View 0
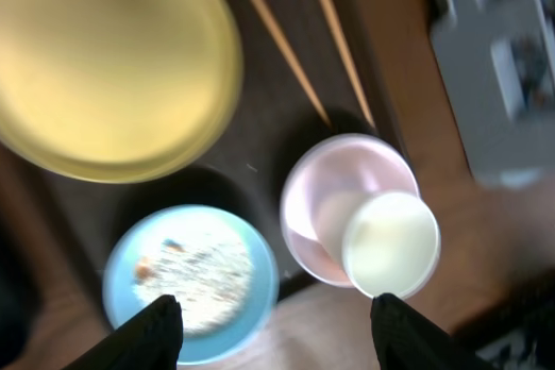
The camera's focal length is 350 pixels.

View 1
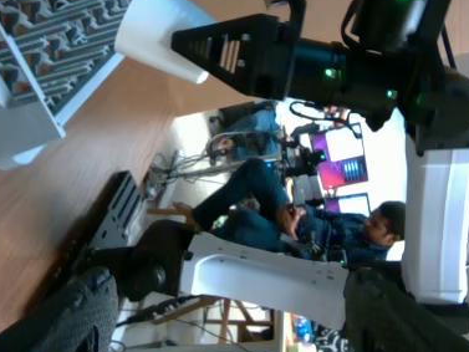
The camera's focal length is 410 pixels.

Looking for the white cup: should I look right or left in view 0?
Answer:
right
